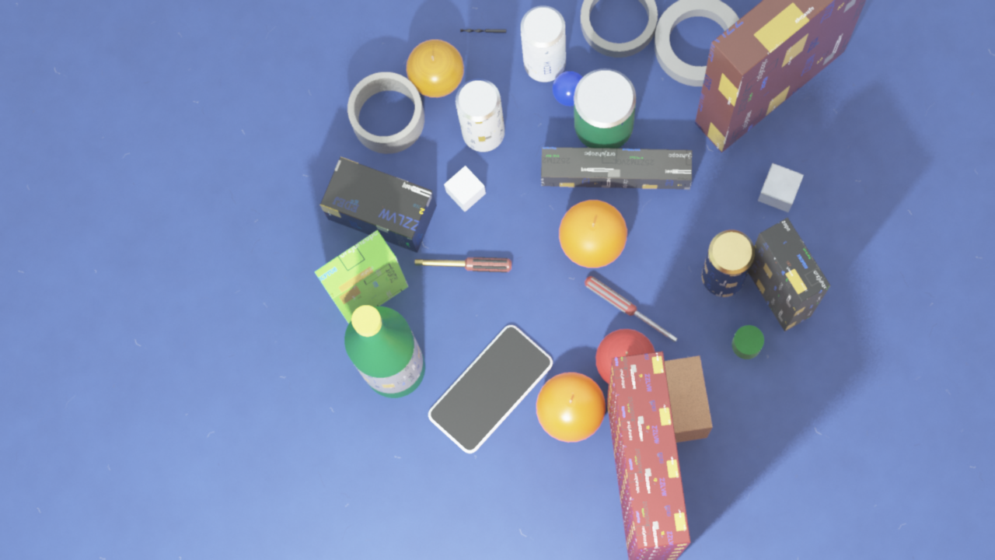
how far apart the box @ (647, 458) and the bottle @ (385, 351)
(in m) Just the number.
0.3

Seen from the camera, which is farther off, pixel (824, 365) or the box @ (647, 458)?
pixel (824, 365)

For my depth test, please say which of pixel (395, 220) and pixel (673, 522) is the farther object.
pixel (395, 220)

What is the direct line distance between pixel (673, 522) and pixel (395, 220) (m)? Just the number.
0.6

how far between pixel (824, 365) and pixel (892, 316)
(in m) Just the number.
0.1

